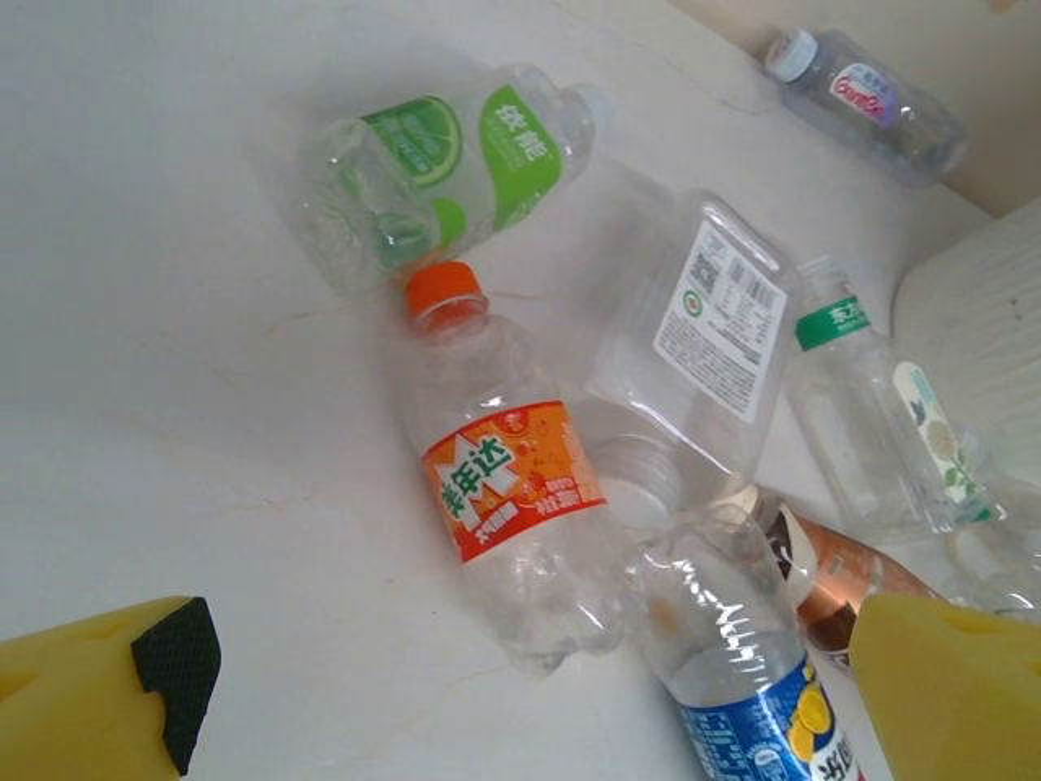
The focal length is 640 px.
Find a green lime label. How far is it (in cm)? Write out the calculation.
Pixel: (522, 155)
Endpoints: (510, 86), (531, 210)
Size in the image = sqrt((531 - 510)^2 + (210 - 86)^2) = 126 px
Actual size ≈ 5.1 cm
Depth = focal length * actual size / size in the image = 640 * 5.1 / 126 = 25.9 cm
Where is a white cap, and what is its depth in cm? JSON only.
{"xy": [792, 49], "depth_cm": 44.4}
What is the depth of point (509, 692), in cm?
24.1
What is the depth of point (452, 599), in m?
0.242
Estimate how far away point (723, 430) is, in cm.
26.7
